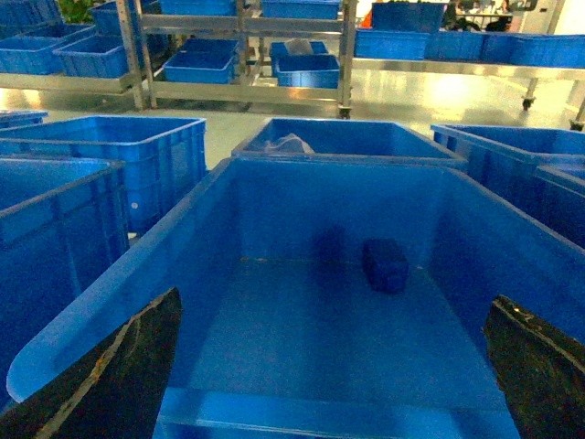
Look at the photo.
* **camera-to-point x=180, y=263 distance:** 30.0cm
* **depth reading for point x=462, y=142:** 78.2cm
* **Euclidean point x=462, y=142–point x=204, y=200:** 62.2cm
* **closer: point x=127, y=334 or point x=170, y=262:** point x=127, y=334
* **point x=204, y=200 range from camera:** 36.8cm
